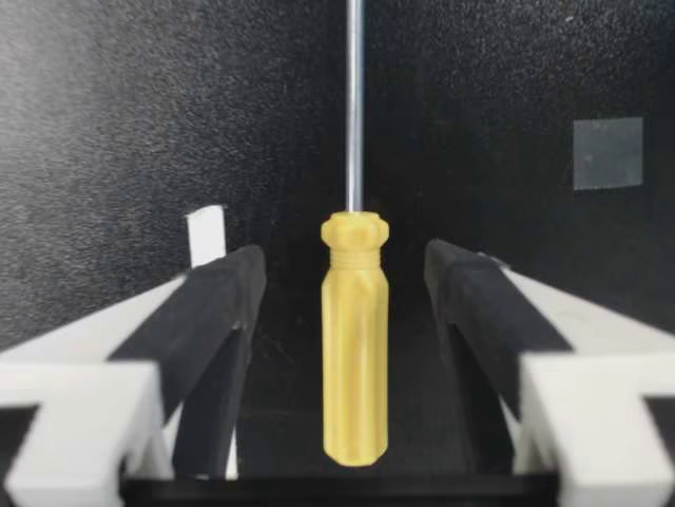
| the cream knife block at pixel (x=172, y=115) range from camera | can't see any cream knife block |
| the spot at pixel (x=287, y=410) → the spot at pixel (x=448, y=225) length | 7 centimetres |
